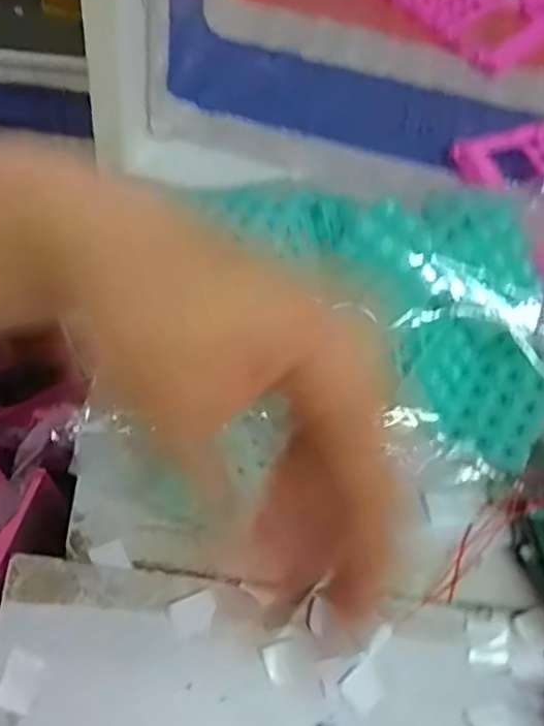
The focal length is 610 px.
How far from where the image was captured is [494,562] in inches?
14.64

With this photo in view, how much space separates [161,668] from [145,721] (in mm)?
28

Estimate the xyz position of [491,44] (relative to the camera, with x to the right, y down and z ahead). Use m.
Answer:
(0.167, -0.250, 0.577)

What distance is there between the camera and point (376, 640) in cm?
33.9

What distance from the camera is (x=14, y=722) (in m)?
0.281

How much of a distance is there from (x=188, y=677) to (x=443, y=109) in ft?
1.525

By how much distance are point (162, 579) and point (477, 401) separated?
0.216 metres

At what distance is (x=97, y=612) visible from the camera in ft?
1.045

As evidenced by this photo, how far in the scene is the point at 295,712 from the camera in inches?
12.33

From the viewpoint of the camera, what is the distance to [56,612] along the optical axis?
31.3 cm

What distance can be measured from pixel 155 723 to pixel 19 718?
0.237 feet

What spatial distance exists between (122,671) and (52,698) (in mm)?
40

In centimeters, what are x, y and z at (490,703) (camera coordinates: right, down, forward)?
(11.4, 18.8, 33.4)

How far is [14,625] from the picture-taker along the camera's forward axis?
0.999 ft

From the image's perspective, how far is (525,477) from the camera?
15.25 inches

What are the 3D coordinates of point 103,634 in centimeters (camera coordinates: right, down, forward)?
(-9.6, 15.4, 31.4)

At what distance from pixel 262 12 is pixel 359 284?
312mm

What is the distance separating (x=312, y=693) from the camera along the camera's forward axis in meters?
0.319
